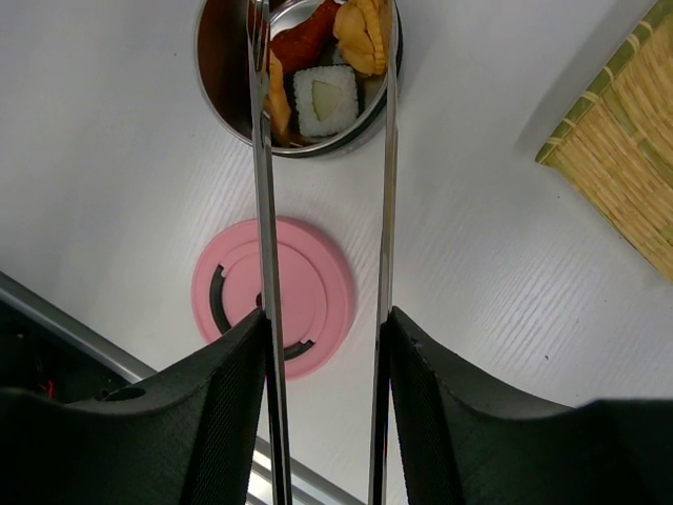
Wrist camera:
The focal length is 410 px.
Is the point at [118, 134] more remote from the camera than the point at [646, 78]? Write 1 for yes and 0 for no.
1
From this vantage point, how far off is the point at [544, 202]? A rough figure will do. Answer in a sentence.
The distance between the lens and the point at [544, 202] is 27 centimeters.
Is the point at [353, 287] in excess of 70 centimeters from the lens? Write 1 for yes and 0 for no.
0
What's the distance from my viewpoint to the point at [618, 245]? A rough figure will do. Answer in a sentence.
Looking through the camera, the point at [618, 245] is about 26 centimeters away.
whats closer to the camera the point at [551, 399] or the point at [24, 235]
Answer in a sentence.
Of the two, the point at [551, 399] and the point at [24, 235], the one nearest the camera is the point at [551, 399].
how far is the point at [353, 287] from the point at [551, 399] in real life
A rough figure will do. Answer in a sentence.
The distance of the point at [551, 399] from the point at [353, 287] is about 16 centimeters.
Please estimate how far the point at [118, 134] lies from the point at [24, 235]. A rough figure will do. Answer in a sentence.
The distance separating the point at [118, 134] and the point at [24, 235] is roughly 13 centimeters.
